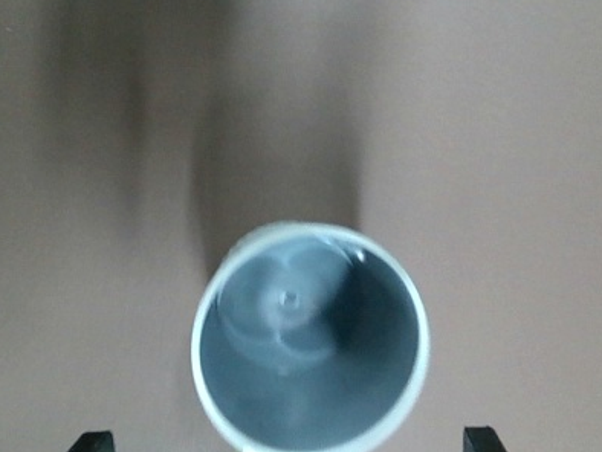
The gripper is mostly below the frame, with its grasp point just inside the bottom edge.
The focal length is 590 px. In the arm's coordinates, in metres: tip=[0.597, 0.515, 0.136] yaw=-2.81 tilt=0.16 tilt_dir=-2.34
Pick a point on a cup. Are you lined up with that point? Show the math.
Cup: at (312, 327)
Going straight down, the gripper lands at: (268, 331)
Offset right in the image ≈ 0.022 m
Offset up in the image ≈ 0.001 m
Image right, in the arm's axes = (cos(yaw), sin(yaw)) = (cos(-2.81), sin(-2.81)) = (-0.946, -0.326)
Image up, in the arm's axes = (-sin(yaw), cos(yaw)) = (0.326, -0.946)
Move = offset right × image right + offset up × image up = 0.022 × (-0.946, -0.326) + 0.001 × (0.326, -0.946) = (-0.020, -0.008) m
Goal = tip + move = (0.597, 0.515) + (-0.020, -0.008) = (0.577, 0.507) m
Distance to move = √((-0.020)² + (-0.008)²) = 0.022 m
Lined up (within 0.02 m)? 0.022 ≥ 0.02, so no
